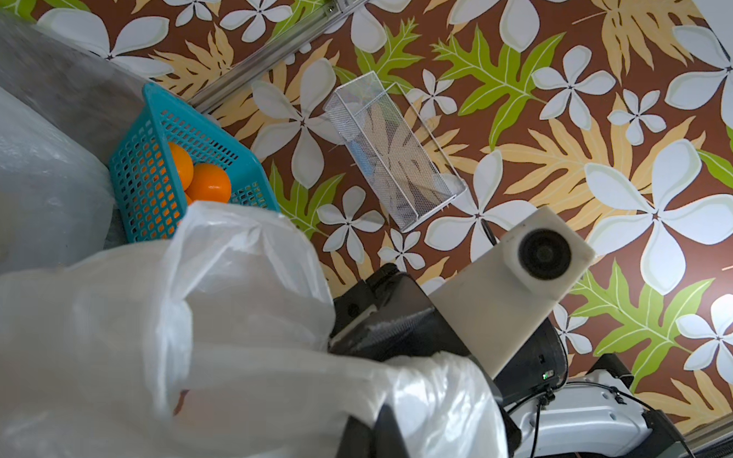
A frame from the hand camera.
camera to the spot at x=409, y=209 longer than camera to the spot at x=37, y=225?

Yes

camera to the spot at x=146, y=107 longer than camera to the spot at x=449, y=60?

No

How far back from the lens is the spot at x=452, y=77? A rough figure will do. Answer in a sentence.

Judging by eye, the spot at x=452, y=77 is 75 cm from the camera.

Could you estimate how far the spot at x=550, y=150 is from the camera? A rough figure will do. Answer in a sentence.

The distance between the lens and the spot at x=550, y=150 is 71 cm.

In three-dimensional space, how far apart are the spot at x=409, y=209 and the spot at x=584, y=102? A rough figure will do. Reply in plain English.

Straight-line distance, the spot at x=409, y=209 to the spot at x=584, y=102: 41 cm.

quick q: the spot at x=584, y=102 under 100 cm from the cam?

Yes

